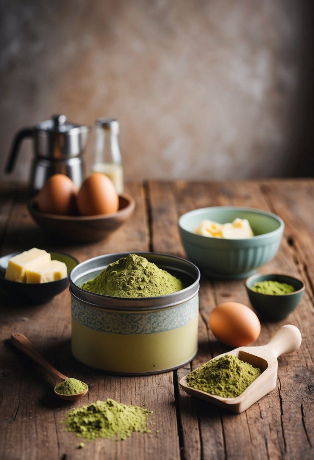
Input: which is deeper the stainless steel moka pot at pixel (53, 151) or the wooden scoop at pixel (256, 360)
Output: stainless steel moka pot
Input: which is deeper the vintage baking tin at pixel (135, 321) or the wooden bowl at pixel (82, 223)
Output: wooden bowl
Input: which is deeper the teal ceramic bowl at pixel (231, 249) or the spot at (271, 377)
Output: teal ceramic bowl at pixel (231, 249)
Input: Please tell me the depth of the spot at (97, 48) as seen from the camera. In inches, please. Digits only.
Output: 70.1
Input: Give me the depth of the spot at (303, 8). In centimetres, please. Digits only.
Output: 177.6
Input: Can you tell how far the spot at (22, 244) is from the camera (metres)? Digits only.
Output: 1.179
